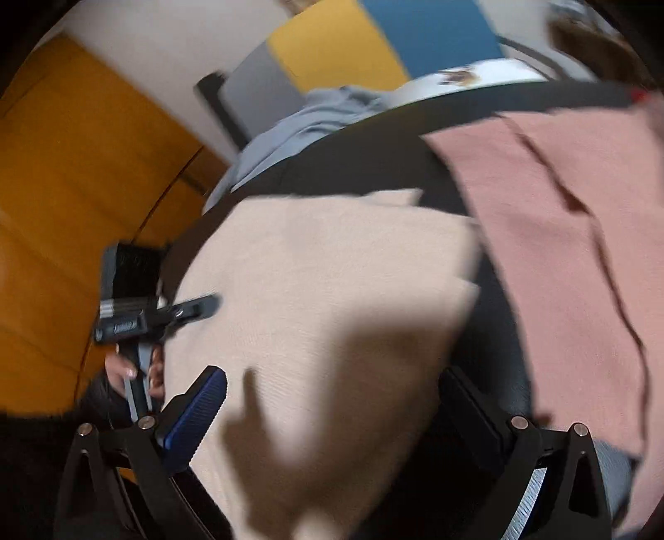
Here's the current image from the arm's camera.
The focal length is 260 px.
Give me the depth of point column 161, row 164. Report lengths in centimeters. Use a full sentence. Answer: Judging by eye, point column 161, row 164 is 110.9 centimeters from the camera.
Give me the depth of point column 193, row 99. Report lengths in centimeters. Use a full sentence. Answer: Judging by eye, point column 193, row 99 is 104.9 centimeters from the camera.
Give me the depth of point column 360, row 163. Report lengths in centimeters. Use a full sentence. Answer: Judging by eye, point column 360, row 163 is 31.6 centimeters from the camera.
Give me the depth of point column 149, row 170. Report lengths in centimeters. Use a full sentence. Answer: Judging by eye, point column 149, row 170 is 105.1 centimeters from the camera.
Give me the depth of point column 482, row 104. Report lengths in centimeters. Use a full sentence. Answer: Judging by eye, point column 482, row 104 is 23.4 centimeters from the camera.
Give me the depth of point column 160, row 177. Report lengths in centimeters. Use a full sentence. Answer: Judging by eye, point column 160, row 177 is 111.7 centimeters from the camera.
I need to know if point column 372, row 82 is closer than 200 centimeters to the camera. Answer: Yes.
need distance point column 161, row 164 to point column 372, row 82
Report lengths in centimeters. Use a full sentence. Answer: The vector from point column 161, row 164 to point column 372, row 82 has a length of 122.0 centimeters.
